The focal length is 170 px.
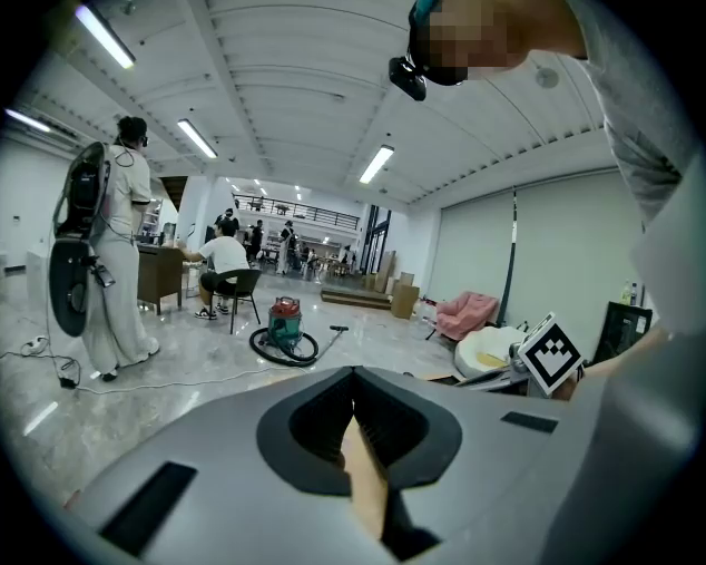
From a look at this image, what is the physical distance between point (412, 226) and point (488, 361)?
3.656 metres

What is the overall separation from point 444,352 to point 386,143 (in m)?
3.213

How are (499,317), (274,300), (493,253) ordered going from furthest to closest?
(274,300) > (493,253) > (499,317)

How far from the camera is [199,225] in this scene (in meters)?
3.152

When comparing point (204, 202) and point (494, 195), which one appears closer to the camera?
point (494, 195)

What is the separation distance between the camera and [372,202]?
4.126 metres

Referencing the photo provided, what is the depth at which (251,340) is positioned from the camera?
139.8cm

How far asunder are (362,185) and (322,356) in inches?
151.39

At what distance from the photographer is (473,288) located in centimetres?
249.3

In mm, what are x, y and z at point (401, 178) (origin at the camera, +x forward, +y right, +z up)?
(3158, 1020, 2178)

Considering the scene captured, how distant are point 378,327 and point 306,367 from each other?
1596 mm

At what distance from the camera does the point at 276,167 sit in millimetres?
3316

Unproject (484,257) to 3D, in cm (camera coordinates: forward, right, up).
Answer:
(234.7, 215.7, 40.8)

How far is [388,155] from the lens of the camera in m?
2.050

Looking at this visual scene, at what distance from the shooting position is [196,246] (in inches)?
126.87

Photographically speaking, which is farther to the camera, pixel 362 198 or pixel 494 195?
pixel 362 198

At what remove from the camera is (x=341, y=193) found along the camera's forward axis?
3.927 meters

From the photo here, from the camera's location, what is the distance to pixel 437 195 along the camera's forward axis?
3.255 m

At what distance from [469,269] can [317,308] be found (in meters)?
2.819

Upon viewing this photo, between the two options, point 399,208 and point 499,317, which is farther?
point 399,208

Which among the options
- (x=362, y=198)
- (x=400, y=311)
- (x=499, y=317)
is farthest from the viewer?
(x=362, y=198)

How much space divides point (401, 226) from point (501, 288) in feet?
11.009

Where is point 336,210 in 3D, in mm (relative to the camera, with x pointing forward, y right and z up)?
(6614, -657, 2992)
